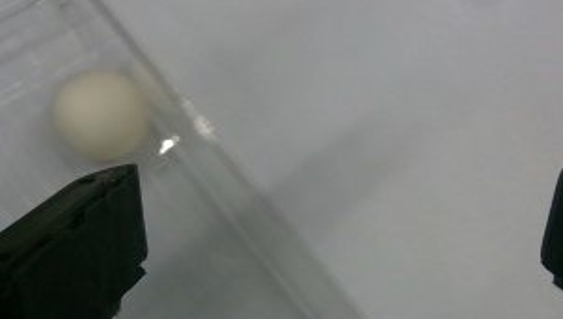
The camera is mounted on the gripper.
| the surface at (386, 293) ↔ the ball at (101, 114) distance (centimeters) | 16.5 |
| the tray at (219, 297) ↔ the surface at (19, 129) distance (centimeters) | 12.7 |
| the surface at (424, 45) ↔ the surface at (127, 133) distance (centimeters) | 17.6 |
